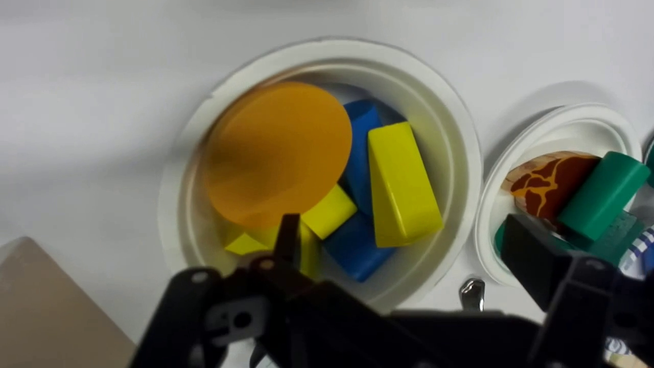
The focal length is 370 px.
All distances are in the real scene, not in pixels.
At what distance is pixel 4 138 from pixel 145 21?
0.09 m

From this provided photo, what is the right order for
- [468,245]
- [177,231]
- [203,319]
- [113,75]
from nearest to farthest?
[203,319] < [177,231] < [113,75] < [468,245]

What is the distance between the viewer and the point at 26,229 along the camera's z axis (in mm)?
195

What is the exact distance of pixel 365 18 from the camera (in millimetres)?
212

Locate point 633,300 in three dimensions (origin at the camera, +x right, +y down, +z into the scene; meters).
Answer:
(0.090, 0.034, 0.111)

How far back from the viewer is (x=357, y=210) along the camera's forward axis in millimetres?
220

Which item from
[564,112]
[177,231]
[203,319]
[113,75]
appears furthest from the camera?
[564,112]

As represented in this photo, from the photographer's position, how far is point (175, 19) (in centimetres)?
18.6

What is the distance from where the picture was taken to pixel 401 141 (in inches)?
7.64

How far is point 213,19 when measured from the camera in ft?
0.62

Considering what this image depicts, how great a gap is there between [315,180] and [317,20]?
0.09 metres

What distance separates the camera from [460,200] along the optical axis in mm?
198

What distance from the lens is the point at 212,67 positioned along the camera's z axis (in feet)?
0.65

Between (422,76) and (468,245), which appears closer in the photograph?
(422,76)

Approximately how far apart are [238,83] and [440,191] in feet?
0.40

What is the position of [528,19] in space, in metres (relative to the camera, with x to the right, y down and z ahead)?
(0.127, -0.106, 0.240)

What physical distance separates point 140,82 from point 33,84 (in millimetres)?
46

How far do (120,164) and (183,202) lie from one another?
0.07 meters

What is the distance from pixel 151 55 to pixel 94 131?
0.05m

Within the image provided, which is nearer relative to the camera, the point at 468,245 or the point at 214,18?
the point at 214,18

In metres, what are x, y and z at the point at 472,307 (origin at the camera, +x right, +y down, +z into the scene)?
(0.121, 0.103, 0.316)

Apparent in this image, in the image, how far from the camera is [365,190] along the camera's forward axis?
0.20 meters

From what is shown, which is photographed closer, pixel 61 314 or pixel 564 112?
pixel 61 314
